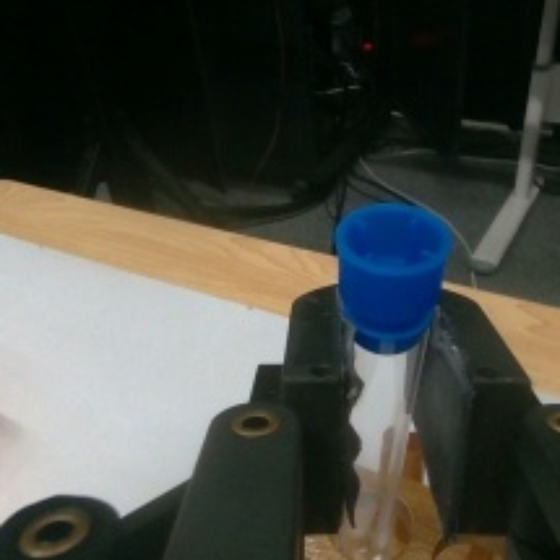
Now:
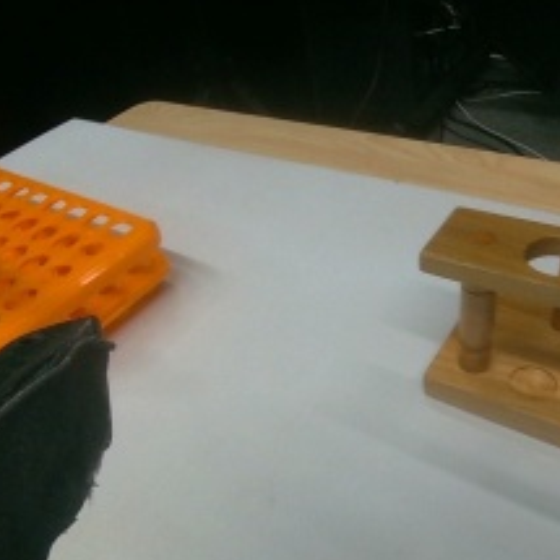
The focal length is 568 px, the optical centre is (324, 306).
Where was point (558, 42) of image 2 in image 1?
[451, 109]
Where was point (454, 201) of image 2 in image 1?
hidden
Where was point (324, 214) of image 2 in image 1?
[161, 350]
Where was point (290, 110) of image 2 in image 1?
[188, 165]
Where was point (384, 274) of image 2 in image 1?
hidden
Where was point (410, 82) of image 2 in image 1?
[310, 140]
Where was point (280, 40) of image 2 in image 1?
[176, 95]
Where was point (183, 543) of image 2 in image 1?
out of view
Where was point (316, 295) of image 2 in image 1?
[134, 470]
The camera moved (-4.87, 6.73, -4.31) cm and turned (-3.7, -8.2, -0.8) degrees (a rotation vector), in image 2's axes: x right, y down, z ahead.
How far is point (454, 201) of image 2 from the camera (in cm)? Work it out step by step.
In image 1: hidden, so can't triangulate
Estimated depth ≈ 38.3 cm
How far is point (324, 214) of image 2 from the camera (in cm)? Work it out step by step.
In image 1: (161, 350)
Lens distortion: small
Without the rotation = (161, 350) rotated by (3.7, 8.2, 0.8) degrees = (246, 311)
Shift in y = 311 − 214 = 97 px
Pixels from centre = 311 − 306 = 5 px
Depth = (focal length × move down − pixels from centre × move ahead) ÷ shift = (568 × 6.73 − 5 × (-4.31)) ÷ 97 = (3822.64 − (-21.55)) ÷ 97 = 3844.19 ÷ 97 = 39.6 cm
